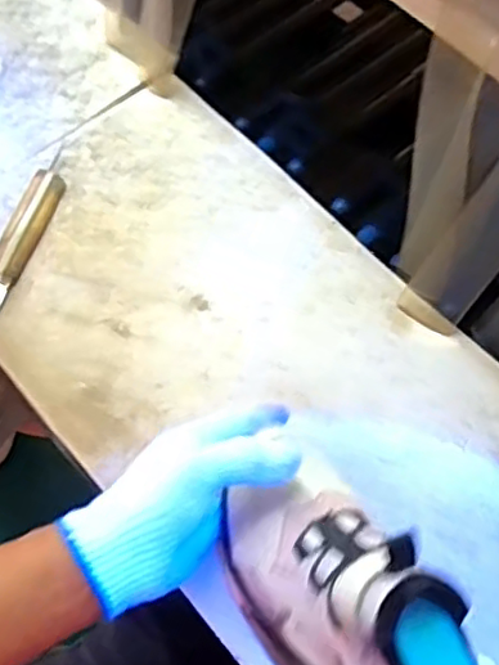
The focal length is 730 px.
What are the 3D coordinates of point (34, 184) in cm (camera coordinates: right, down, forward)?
(-18.6, -12.3, 64.0)

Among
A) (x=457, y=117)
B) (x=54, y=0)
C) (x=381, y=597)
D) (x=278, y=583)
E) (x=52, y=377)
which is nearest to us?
(x=381, y=597)

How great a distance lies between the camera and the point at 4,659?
1.277 ft

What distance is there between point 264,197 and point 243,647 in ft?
1.239

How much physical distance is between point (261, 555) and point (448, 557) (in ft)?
0.451

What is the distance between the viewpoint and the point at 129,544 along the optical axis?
1.338 ft

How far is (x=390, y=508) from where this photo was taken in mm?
517

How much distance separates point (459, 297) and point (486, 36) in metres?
0.201

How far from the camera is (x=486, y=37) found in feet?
1.475

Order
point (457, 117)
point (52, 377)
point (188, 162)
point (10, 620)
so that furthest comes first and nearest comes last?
point (188, 162) → point (52, 377) → point (457, 117) → point (10, 620)

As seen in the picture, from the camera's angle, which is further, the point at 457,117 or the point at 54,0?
the point at 54,0

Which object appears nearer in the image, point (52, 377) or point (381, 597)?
point (381, 597)

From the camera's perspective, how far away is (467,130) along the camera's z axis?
0.490 m

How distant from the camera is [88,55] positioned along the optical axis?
2.437ft

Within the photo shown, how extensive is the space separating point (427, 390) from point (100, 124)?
1.251 ft

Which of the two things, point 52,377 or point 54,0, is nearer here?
point 52,377

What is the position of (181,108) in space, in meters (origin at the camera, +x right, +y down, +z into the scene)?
(-0.064, -0.200, 0.707)

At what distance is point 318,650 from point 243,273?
321 millimetres

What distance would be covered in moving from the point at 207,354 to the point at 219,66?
0.366m

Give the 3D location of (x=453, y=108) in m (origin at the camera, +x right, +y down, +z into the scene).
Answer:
(0.124, -0.134, 0.487)

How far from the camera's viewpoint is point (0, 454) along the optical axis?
1.282 meters

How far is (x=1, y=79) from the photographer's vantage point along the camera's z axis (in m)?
0.721

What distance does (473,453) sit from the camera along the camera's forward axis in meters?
0.545
